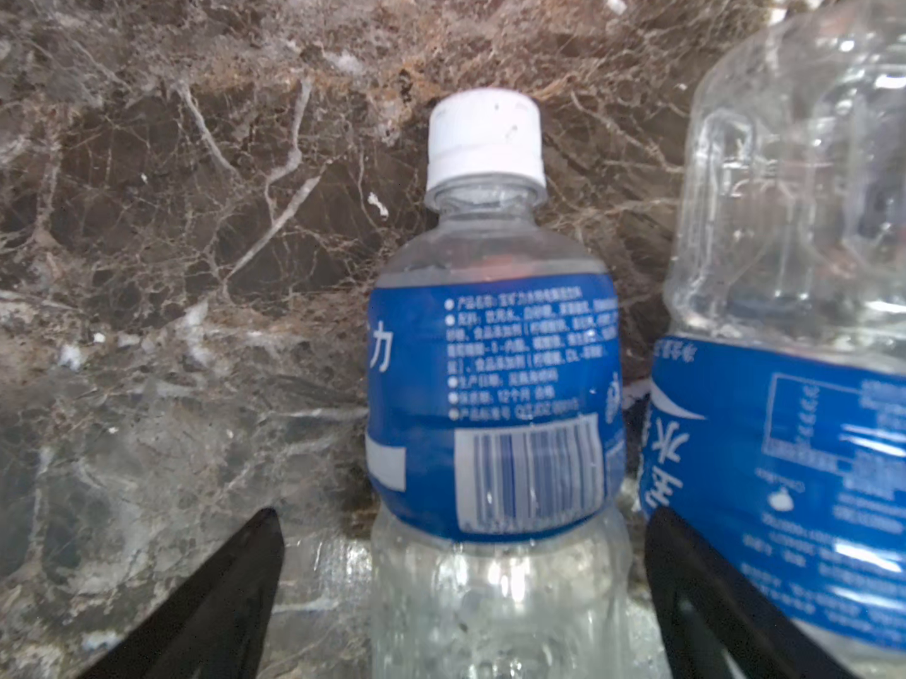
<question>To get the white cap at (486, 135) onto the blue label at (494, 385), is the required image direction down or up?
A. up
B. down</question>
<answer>B.</answer>
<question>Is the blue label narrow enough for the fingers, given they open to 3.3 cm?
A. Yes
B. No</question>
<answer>B.</answer>
